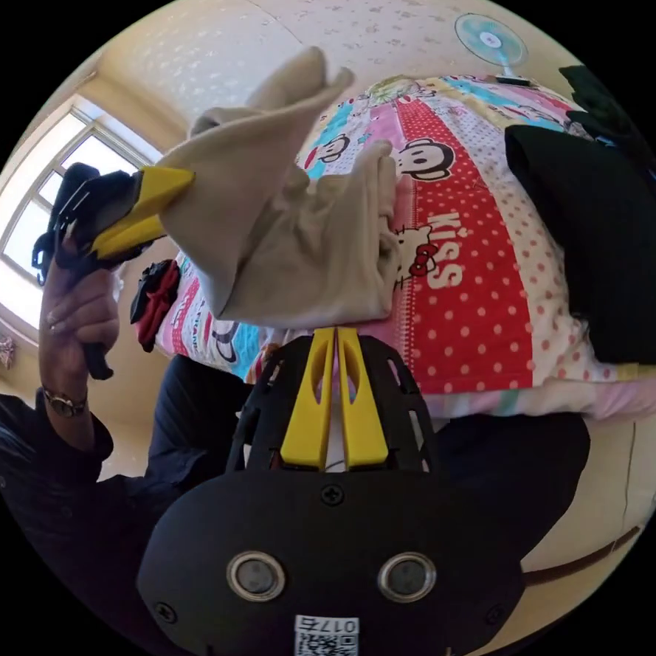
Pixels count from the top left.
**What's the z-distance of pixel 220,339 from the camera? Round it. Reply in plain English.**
Roughly 39 centimeters from the viewpoint.

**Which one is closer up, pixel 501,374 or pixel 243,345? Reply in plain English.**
Pixel 501,374.

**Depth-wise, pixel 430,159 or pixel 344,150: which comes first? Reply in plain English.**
Pretty sure it's pixel 430,159.

